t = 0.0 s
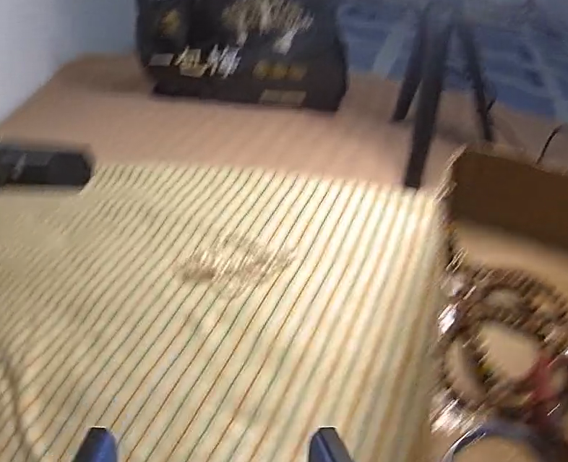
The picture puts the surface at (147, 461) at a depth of 0.19 metres.
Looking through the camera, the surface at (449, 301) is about 0.26 metres away.
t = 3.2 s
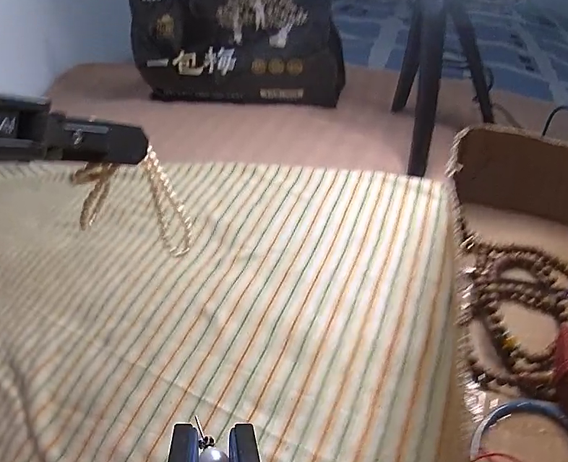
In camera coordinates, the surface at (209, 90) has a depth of 0.49 metres.
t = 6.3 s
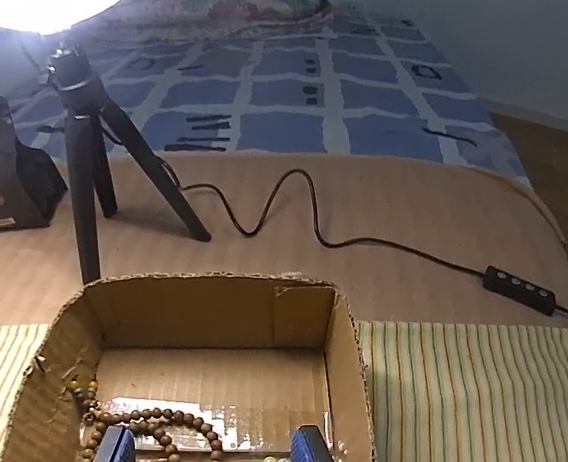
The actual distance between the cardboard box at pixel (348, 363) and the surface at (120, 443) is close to 0.15 metres.
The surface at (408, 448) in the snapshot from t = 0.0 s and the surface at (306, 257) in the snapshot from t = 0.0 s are 0.14 metres apart.
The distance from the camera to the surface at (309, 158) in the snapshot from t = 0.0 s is 0.40 metres.
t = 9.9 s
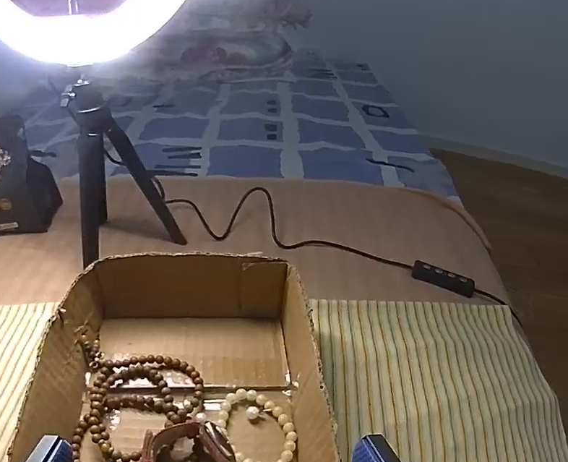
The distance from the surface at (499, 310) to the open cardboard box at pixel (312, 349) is 0.24 metres.
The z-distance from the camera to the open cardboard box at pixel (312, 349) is 0.27 metres.
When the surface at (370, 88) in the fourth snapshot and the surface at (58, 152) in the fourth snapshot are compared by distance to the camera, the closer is the surface at (58, 152) in the fourth snapshot.
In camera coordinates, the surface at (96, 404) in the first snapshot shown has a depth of 0.21 metres.
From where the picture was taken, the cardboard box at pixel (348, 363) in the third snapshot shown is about 0.23 metres away.
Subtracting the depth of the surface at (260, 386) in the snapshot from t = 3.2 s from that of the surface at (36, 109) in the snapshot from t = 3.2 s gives -0.11 metres.
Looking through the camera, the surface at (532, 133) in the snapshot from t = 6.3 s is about 1.41 metres away.
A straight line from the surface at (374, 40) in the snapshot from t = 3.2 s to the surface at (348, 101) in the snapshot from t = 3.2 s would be 0.29 metres long.
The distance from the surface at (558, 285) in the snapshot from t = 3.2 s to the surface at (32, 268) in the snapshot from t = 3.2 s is 0.37 metres.
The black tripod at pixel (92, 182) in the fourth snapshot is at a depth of 0.38 metres.
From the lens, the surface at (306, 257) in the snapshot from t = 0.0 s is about 0.30 metres away.
